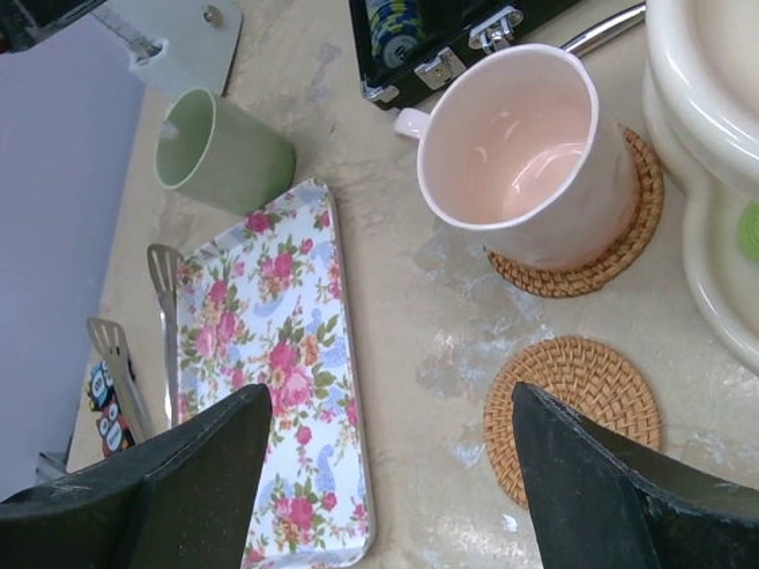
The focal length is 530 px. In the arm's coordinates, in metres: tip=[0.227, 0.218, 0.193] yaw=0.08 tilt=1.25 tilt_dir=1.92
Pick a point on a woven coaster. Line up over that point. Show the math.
Woven coaster: at (588, 375)
Where the gripper would land: (596, 437)
Gap right in the picture ≈ 0.001 m
Gap up in the picture ≈ 0.033 m
Picture right, in the arm's axes = (cos(yaw), sin(yaw)) = (cos(0.08), sin(0.08)) = (0.997, 0.080)
Picture up, in the arm's axes = (-sin(yaw), cos(yaw)) = (-0.080, 0.997)
Move = gap right × picture right + gap up × picture up = 0.001 × (0.997, 0.080) + 0.033 × (-0.080, 0.997) = (-0.002, 0.033) m
New position = tip + move = (0.227, 0.218) + (-0.002, 0.033) = (0.225, 0.251) m
Length of the move = √((-0.002)² + 0.033²) = 0.033 m
Already lined up (within 0.02 m)? 0.033 ≥ 0.02, so no
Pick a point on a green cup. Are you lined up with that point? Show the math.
Green cup: at (218, 156)
Where the gripper would land: (596, 437)
Gap right in the picture ≈ -0.235 m
Gap up in the picture ≈ 0.220 m
Picture right, in the arm's axes = (cos(yaw), sin(yaw)) = (cos(0.08), sin(0.08)) = (0.997, 0.080)
Picture up, in the arm's axes = (-sin(yaw), cos(yaw)) = (-0.080, 0.997)
Move = gap right × picture right + gap up × picture up = -0.235 × (0.997, 0.080) + 0.220 × (-0.080, 0.997) = (-0.252, 0.201) m
New position = tip + move = (0.227, 0.218) + (-0.252, 0.201) = (-0.025, 0.419) m
Length of the move = √((-0.252)² + 0.201²) = 0.322 m
Lined up (within 0.02 m)? 0.322 ≥ 0.02, so no
